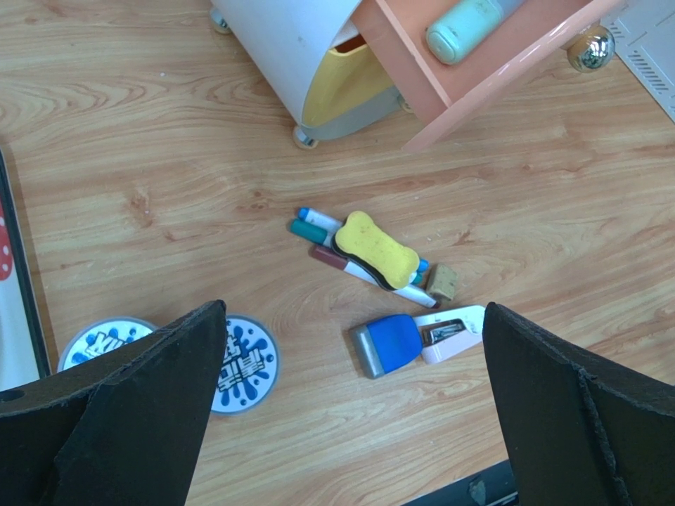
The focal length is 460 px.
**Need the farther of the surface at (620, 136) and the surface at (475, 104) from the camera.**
the surface at (620, 136)

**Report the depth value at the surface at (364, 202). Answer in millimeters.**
412 millimetres

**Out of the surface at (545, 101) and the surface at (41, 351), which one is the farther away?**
the surface at (545, 101)

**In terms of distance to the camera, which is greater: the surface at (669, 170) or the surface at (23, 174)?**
the surface at (669, 170)

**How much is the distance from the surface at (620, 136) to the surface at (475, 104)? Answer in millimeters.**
410 millimetres

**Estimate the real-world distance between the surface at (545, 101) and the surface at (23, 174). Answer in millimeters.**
493 millimetres

